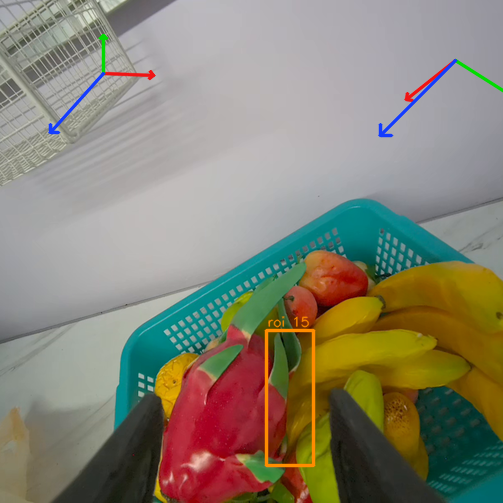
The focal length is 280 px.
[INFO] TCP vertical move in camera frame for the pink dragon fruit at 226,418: Down
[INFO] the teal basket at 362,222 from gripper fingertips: 29.8 cm
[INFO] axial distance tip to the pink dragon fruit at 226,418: 5.9 cm
